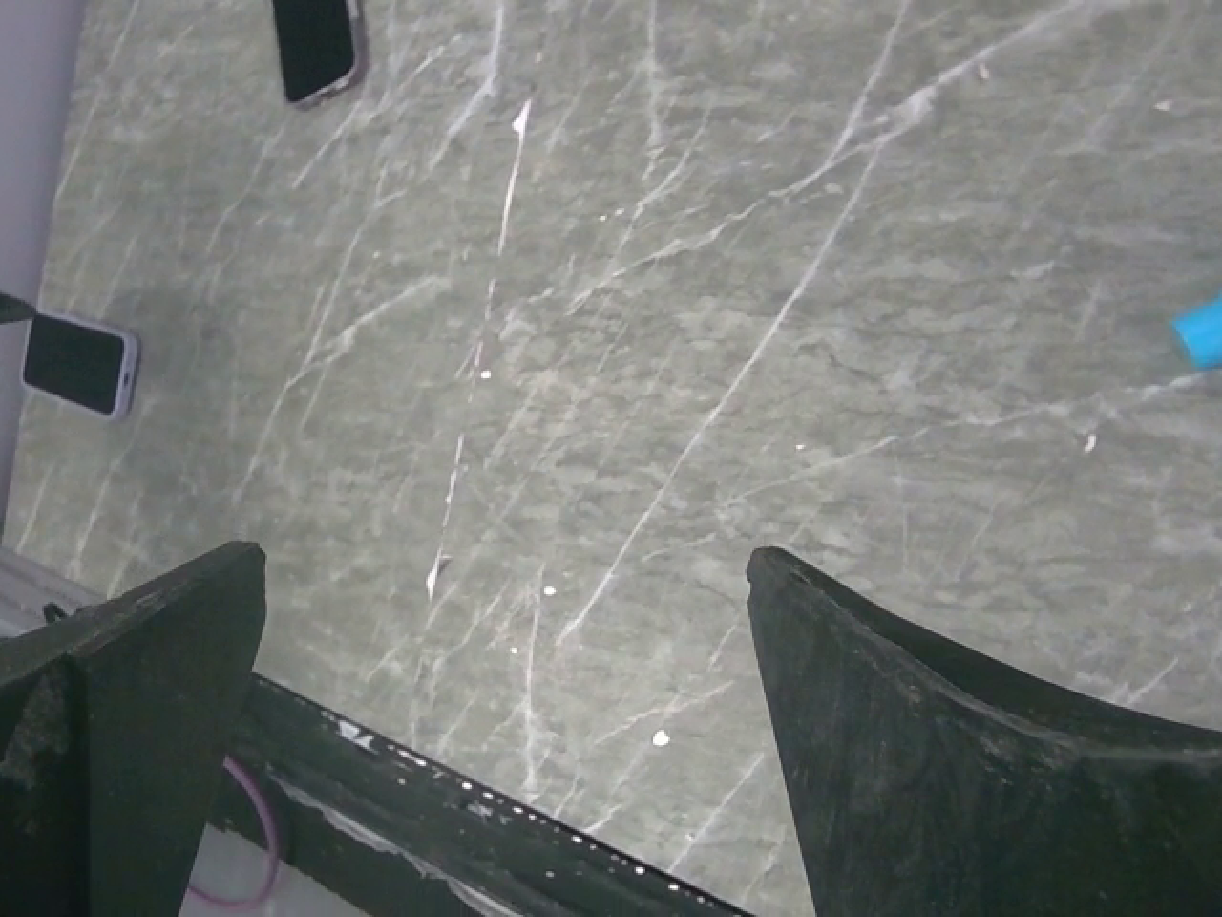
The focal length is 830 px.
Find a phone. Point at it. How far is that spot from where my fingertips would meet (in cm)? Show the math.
Where the fingertips would meet: at (502, 559), depth ≈ 14.9 cm
Phone: at (77, 352), depth ≈ 73.9 cm
Forward = object depth - fingertip depth = 73.9 - 14.9 = 59.0 cm
Right of the fingertips ≈ -40.4 cm
Down from the fingertips ≈ -11.0 cm
Straight-line distance = sqrt(forward^2 + right^2 + down^2) = sqrt(59.0^2 + (-40.4)^2 + (-11.0)^2) = 72.3 cm
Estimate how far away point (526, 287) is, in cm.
52.2
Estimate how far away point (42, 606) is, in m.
0.755
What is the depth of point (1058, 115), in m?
0.386
